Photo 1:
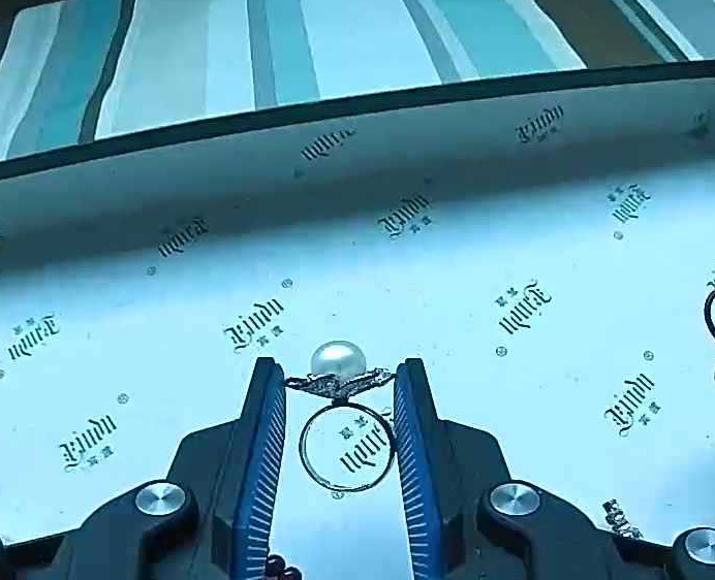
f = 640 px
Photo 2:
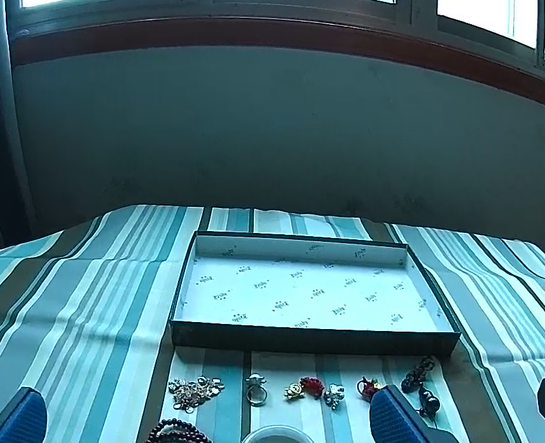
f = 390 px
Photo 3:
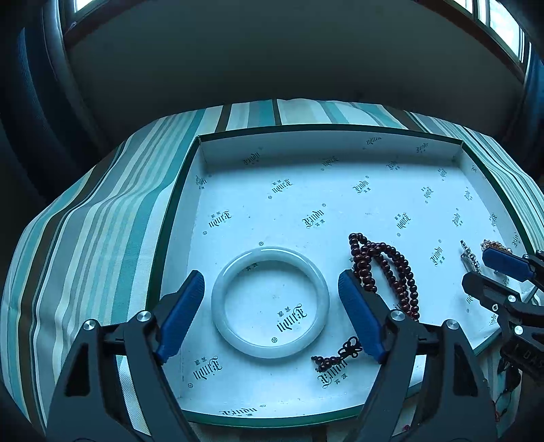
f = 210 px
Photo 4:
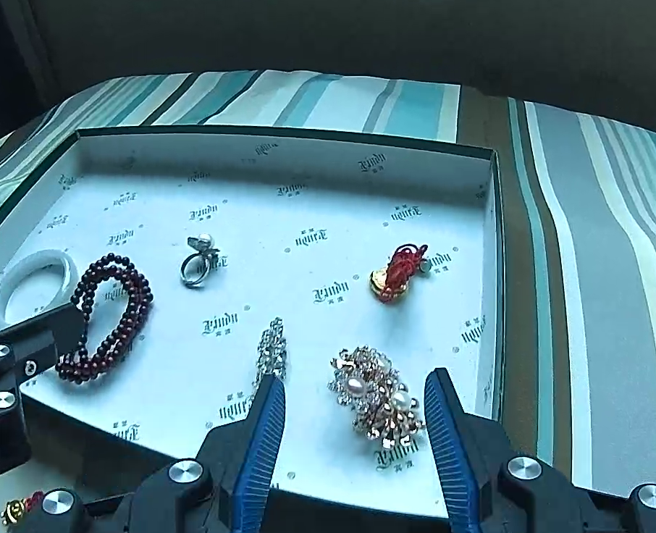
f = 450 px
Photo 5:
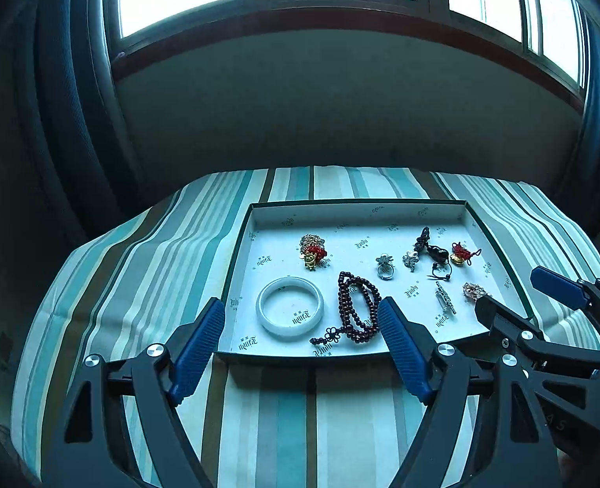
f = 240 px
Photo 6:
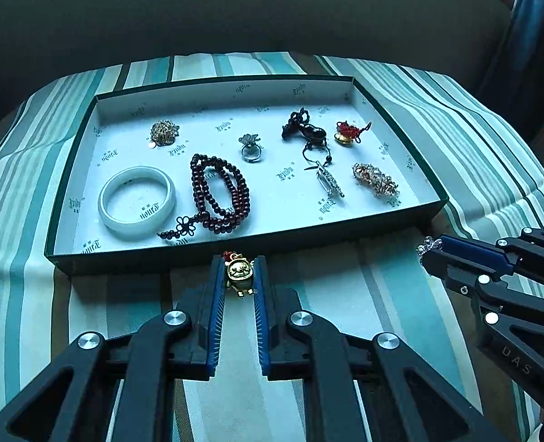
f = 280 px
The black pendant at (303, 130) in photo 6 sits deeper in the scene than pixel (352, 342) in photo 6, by 20.8cm.
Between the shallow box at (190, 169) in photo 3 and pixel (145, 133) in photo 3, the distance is 25.6cm.
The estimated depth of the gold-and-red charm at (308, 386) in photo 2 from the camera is 35.6cm.
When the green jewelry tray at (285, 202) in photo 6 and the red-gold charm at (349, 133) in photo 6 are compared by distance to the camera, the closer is the green jewelry tray.
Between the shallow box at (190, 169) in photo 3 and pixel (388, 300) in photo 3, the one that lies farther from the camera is the shallow box at (190, 169) in photo 3.
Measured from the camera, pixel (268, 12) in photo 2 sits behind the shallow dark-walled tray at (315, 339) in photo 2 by 48.3cm.
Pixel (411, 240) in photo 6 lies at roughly 23.3cm from the camera.
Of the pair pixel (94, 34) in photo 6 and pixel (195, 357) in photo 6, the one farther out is pixel (94, 34) in photo 6.
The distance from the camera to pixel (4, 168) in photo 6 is 21.5cm.
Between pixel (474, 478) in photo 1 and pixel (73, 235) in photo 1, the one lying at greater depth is pixel (73, 235) in photo 1.
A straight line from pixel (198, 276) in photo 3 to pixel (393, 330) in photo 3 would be 9.9cm long.
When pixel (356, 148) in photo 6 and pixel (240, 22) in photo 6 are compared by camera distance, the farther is pixel (240, 22) in photo 6.
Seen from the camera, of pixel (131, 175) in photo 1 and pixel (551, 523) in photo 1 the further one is pixel (131, 175) in photo 1.
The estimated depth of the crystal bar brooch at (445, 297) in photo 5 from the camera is 22.4cm.
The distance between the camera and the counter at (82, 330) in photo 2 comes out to 39.6cm.
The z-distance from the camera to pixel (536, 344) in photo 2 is 44.3cm.
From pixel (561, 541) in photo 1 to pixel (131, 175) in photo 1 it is 16.6cm.
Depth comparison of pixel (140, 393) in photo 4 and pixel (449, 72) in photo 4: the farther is pixel (449, 72) in photo 4.
